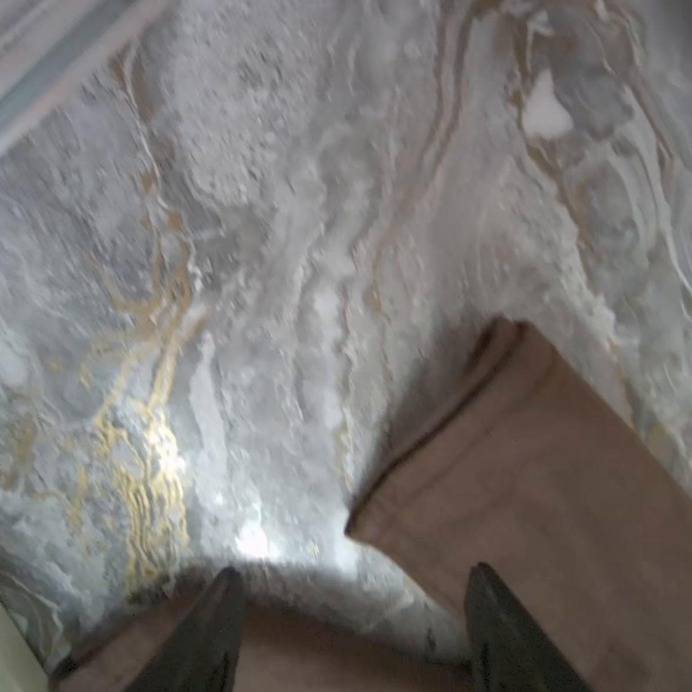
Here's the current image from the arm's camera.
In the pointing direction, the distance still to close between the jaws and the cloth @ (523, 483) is 0.062 m.
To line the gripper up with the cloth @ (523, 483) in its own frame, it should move 0.073 m right and 0.027 m down.
